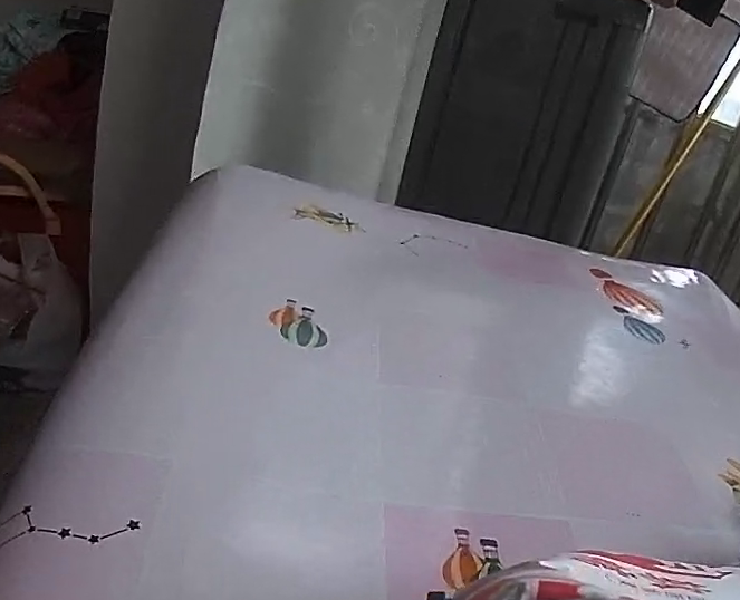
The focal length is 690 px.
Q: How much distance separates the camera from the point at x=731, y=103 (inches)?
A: 63.3 in
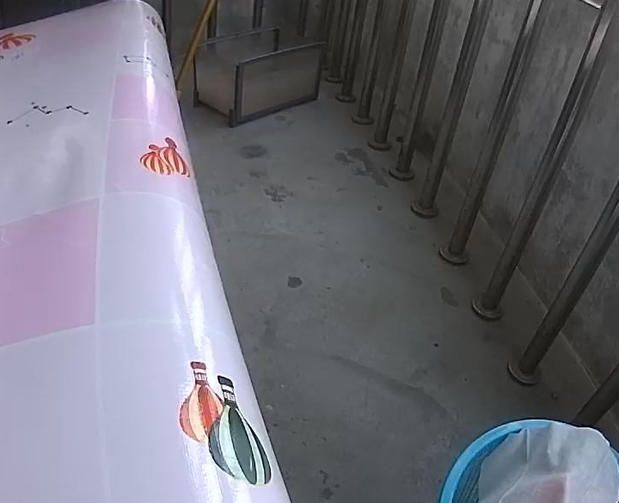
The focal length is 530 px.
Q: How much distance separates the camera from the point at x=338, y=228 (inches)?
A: 42.0 in
